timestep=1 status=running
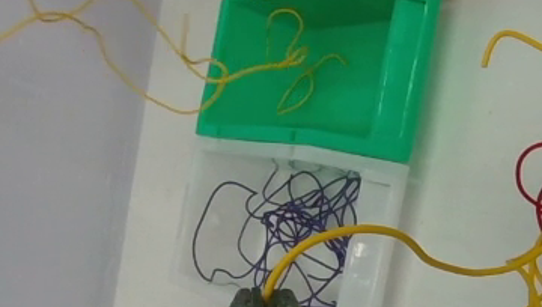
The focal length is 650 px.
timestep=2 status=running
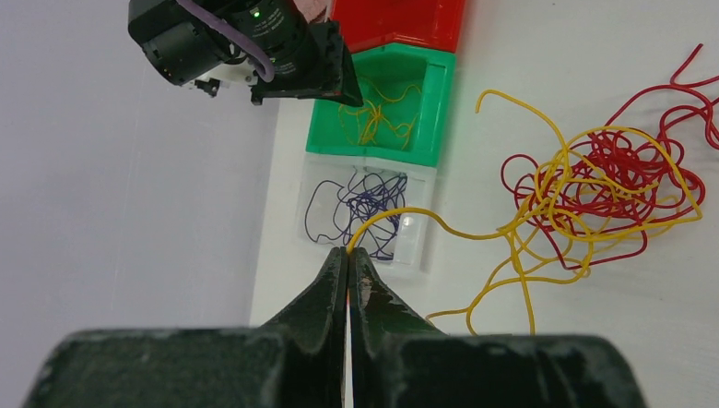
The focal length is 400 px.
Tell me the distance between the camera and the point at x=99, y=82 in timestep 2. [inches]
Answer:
24.1 inches, roughly.
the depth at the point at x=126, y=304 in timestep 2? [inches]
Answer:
The depth is 25.6 inches.
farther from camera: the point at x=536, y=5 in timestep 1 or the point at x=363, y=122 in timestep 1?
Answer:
I think the point at x=363, y=122 in timestep 1.
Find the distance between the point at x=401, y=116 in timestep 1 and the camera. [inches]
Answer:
Estimated at 16.7 inches.
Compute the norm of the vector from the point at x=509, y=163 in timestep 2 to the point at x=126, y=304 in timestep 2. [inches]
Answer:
24.7 inches or so.
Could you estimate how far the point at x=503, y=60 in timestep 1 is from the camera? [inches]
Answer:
The depth is 16.2 inches.
